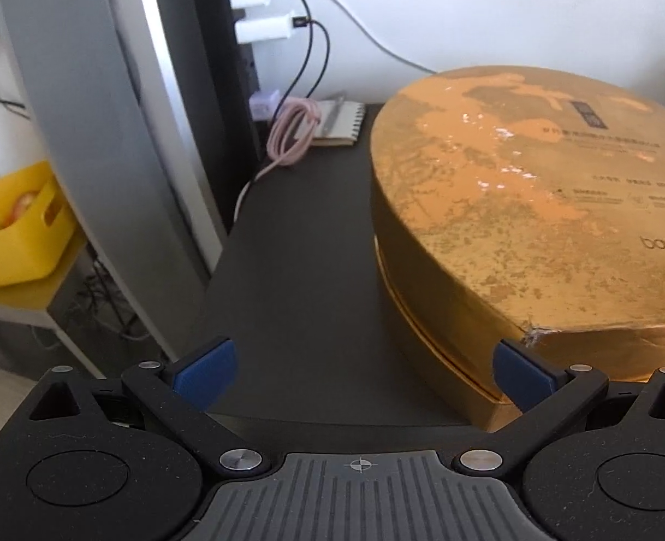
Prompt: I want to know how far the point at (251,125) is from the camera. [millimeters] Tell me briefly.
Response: 487 mm from the camera.

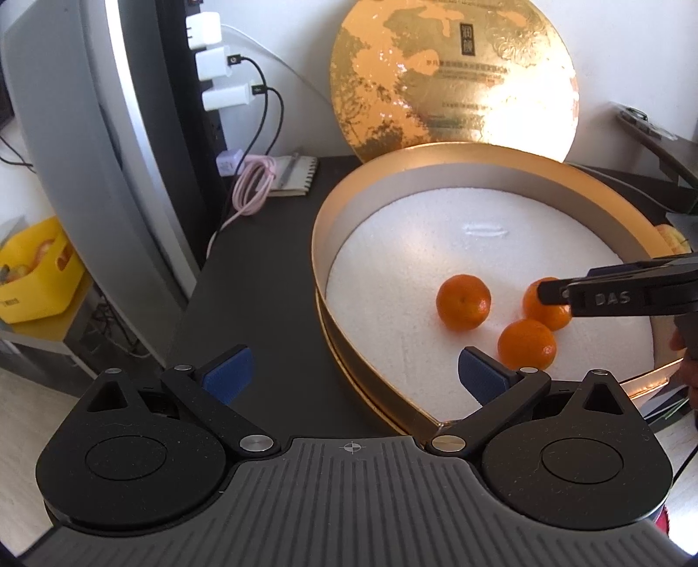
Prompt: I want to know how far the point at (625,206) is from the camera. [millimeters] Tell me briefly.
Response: 272 mm from the camera.

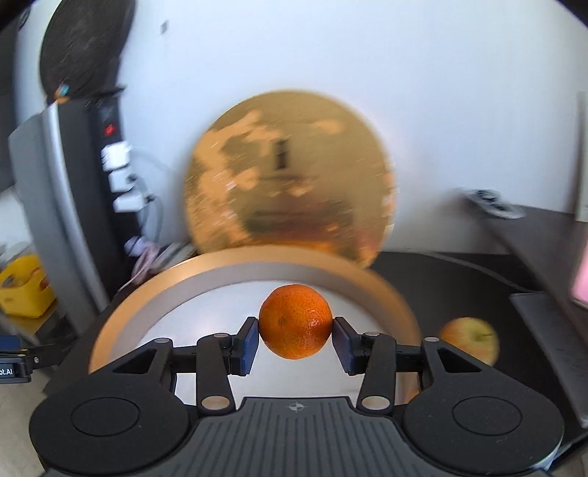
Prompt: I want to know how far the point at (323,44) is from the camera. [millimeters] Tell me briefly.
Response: 374 mm from the camera.

